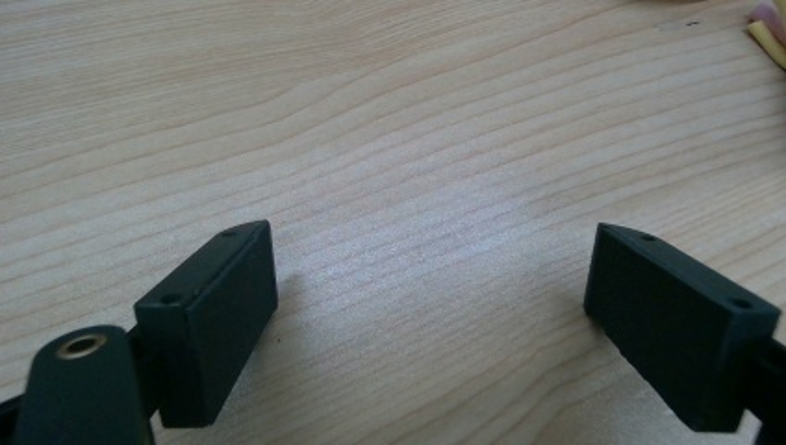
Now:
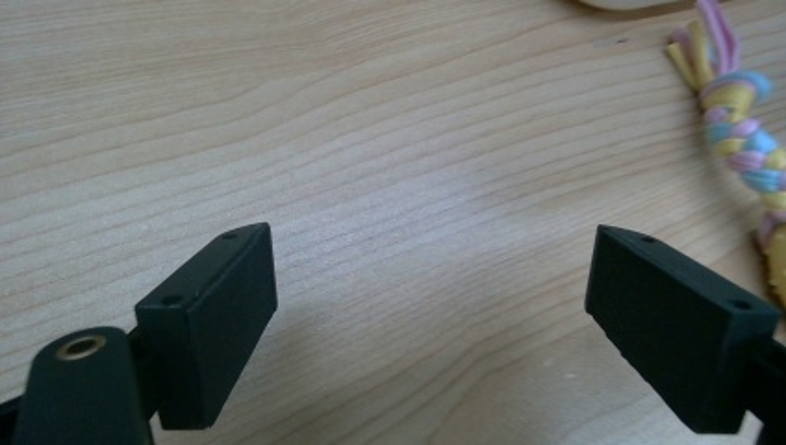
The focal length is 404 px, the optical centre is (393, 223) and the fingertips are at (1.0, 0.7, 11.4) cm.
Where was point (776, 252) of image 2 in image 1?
out of view
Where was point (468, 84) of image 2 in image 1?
[520, 77]
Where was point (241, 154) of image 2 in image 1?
[275, 159]
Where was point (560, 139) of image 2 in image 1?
[631, 132]
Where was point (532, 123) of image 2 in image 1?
[597, 115]
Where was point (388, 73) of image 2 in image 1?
[431, 69]
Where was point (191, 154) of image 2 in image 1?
[222, 160]
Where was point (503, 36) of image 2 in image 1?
[555, 25]
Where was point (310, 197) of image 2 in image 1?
[349, 202]
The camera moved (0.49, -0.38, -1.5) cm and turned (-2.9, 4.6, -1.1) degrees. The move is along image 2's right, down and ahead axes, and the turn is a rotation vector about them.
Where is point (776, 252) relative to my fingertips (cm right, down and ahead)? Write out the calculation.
Same point in image 1: out of view, so can't triangulate
Estimated depth ≈ 12.2 cm
Right of the camera = (x − centre x) × depth ÷ focal length = (776 − 393) × 12.2 ÷ 404 = 11.6 cm
Down from the camera = (y − centre y) × depth ÷ focal length = (252 − 223) × 12.2 ÷ 404 = 0.9 cm
Offset = (right, down, depth) − fingertips = (11.6, 0.9, 12.2) − (1.0, 0.7, 11.4) = (10.6, 0.2, 0.8) cm
Between the fingers? no
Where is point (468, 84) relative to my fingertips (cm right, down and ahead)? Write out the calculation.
Same point in image 1: (520, 77)
Lens distortion: small
Corrected for the turn = (520, 77) rotated by (2.9, -4.6, 1.1) degrees = (490, 59)
Shift in y = 59 − 84 = -25 px
Pixels from centre = 59 − 223 = -164 px
Depth = (focal length × move down − pixels from centre × move ahead) ÷ shift = (404 × (-0.38) − (-164) × (-1.5)) ÷ (-25) = (-153.52 − 246) ÷ (-25) = -399.52 ÷ (-25) = 16.0 cm
Right of the camera = (x − centre x) × depth ÷ focal length = (468 − 393) × 16.0 ÷ 404 = 3.0 cm
Down from the camera = (y − centre y) × depth ÷ focal length = (84 − 223) × 16.0 ÷ 404 = -5.5 cm
Offset = (right, down, depth) − fingertips = (3.0, -5.5, 16.0) − (1.0, 0.7, 11.4) = (2.0, -6.2, 4.6) cm
Between the fingers? no
